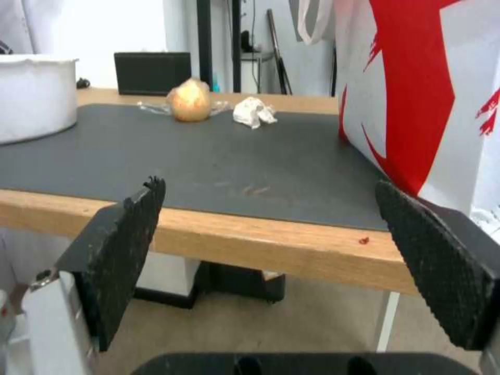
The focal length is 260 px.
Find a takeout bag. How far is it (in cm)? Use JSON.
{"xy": [422, 88], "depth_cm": 19.2}
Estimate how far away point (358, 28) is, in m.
0.250
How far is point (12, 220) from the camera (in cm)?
26.4
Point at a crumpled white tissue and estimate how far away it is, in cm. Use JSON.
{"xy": [252, 112], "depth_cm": 49.0}
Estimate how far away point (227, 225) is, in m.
0.224
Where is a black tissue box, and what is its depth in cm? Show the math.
Pixel: (152, 72)
Endpoints: (116, 74), (190, 74)
Span in pixels = 190 − 116 = 74 px
True span ≈ 22.7 cm
Depth = focal length × true span ÷ span in pixels = 260 × 22.7 ÷ 74 = 79.8 cm
